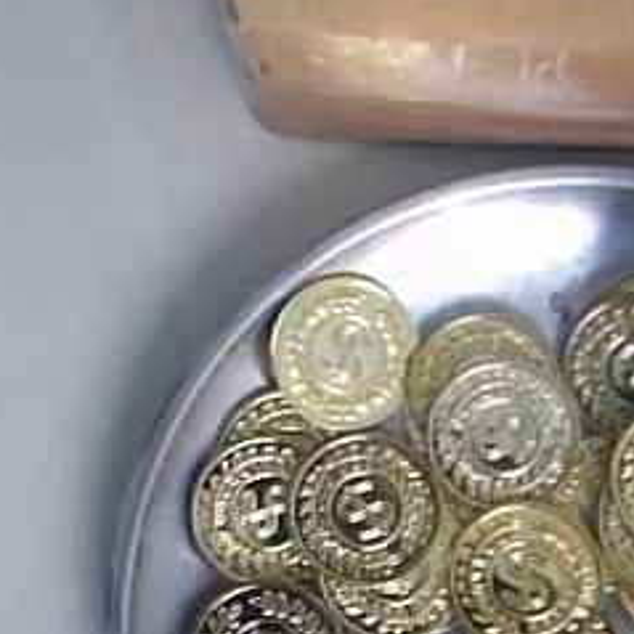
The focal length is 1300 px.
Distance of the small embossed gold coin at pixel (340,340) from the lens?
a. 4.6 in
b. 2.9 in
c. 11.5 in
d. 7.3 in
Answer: c
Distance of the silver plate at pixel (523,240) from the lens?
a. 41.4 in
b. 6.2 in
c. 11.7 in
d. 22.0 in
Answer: c
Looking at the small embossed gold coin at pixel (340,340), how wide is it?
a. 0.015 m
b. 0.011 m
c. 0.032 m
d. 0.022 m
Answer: c
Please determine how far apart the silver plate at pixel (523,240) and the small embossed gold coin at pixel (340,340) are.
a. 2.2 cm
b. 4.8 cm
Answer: b
